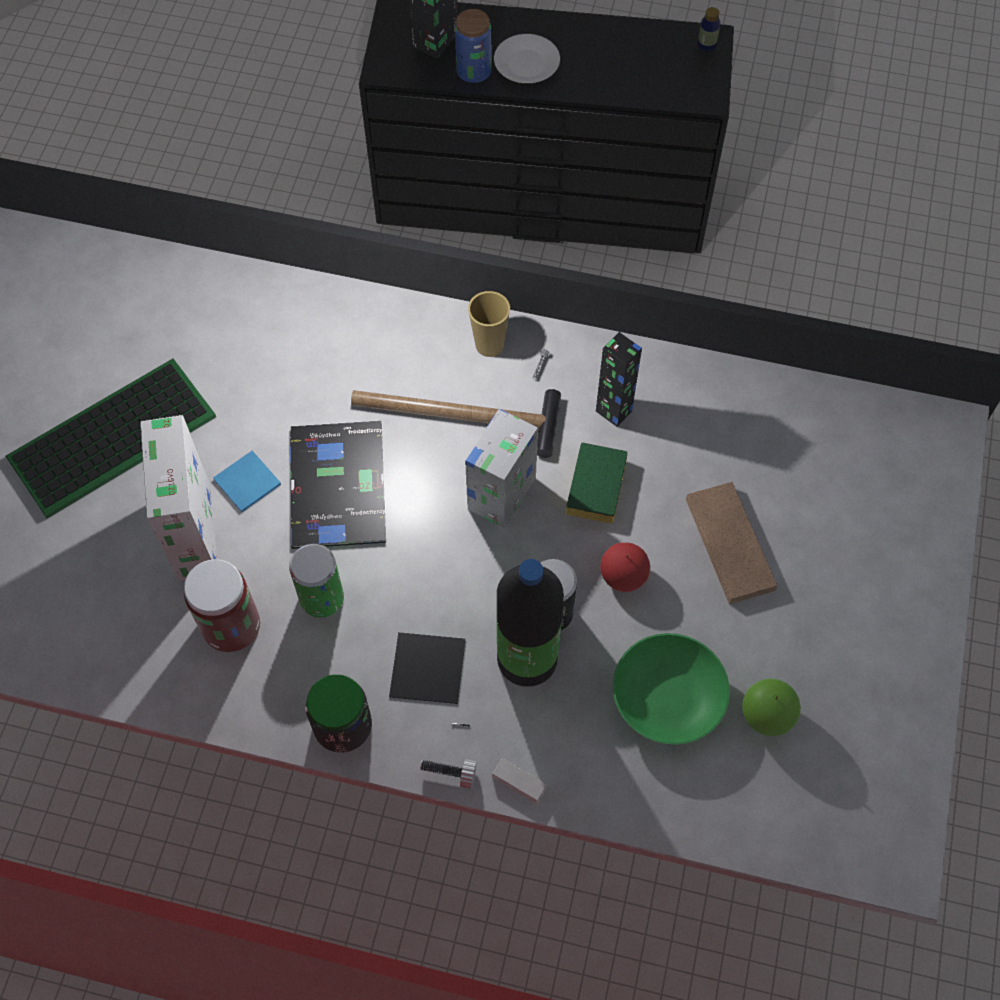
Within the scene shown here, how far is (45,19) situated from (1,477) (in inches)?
84.77

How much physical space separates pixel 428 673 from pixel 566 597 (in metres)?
0.24

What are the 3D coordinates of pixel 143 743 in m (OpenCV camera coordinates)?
(-0.738, 0.504, 2.906)

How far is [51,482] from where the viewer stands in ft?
7.04

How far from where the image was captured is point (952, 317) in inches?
133.26

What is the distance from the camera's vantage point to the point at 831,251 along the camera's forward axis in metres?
3.48

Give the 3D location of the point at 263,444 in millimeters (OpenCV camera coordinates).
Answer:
(-370, -87, 2196)

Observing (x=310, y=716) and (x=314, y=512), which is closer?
(x=310, y=716)

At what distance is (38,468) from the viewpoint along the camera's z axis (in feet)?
7.08

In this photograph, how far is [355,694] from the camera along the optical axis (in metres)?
1.90

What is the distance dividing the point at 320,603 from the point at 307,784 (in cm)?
96.8

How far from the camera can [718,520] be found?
211.1cm

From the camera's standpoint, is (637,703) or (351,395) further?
(351,395)

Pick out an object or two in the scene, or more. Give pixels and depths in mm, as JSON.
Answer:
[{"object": "bolt", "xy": [453, 771], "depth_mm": 1933}]

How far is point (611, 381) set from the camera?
211.3 cm

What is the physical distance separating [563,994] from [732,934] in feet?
1.15

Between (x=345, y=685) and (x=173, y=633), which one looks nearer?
(x=345, y=685)

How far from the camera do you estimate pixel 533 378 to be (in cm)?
224.1
